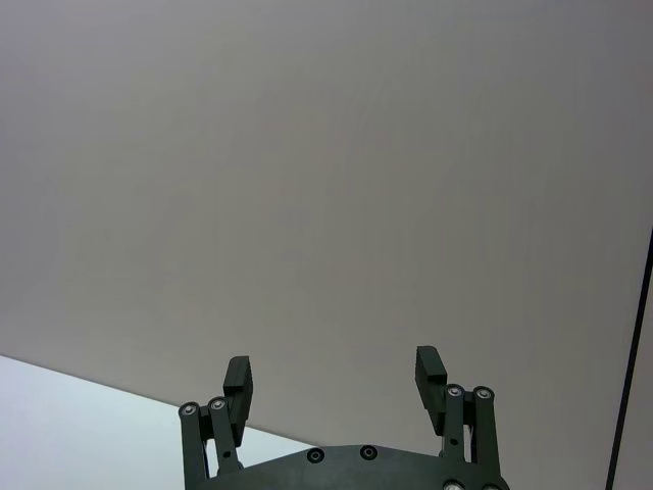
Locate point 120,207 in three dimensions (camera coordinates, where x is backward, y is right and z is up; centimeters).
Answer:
(-45.1, -22.9, 4.3)

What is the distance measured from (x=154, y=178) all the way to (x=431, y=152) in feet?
0.945

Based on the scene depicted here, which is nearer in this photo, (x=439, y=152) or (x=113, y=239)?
(x=439, y=152)

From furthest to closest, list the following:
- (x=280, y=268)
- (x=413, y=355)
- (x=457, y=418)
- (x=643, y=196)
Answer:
(x=280, y=268), (x=413, y=355), (x=643, y=196), (x=457, y=418)

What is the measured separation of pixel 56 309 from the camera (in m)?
0.530

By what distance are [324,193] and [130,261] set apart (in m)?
0.257

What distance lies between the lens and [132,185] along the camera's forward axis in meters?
0.439

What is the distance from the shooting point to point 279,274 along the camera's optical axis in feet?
1.313

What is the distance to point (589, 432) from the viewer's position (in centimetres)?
31.4

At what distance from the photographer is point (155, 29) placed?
0.386 m

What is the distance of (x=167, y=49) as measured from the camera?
15.29 inches

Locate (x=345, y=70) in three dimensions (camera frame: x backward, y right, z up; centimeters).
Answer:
(-33.7, 1.8, 14.7)

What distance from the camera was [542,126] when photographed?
289 mm

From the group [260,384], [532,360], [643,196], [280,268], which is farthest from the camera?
[260,384]

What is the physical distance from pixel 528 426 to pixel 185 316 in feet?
1.178

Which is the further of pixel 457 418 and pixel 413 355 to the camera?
pixel 413 355

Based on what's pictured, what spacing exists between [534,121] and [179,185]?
335 millimetres

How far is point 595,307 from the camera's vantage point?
29.6cm

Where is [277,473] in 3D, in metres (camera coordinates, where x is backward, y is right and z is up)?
(-0.105, -0.012, -0.060)

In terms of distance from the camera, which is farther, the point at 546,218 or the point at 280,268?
the point at 280,268

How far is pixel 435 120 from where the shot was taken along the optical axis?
0.317 meters

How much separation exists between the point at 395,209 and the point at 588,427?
0.753 feet

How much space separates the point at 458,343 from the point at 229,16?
0.356 metres
